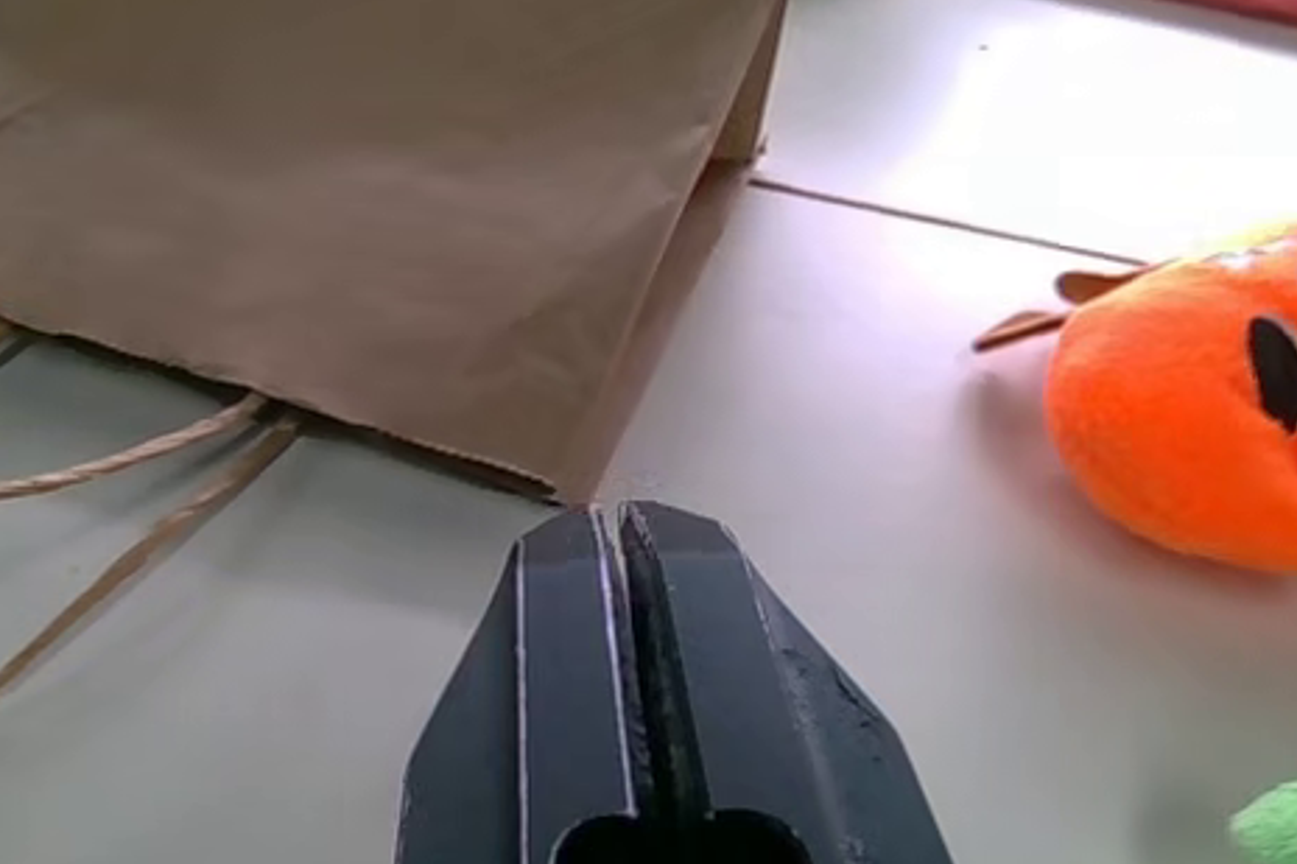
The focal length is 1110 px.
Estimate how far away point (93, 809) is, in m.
0.16
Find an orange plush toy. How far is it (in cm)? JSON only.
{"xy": [1228, 387], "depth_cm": 18.4}
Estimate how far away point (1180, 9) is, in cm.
39.9
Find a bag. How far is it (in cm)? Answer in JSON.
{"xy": [334, 135], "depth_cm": 25.1}
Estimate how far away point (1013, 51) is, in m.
0.36
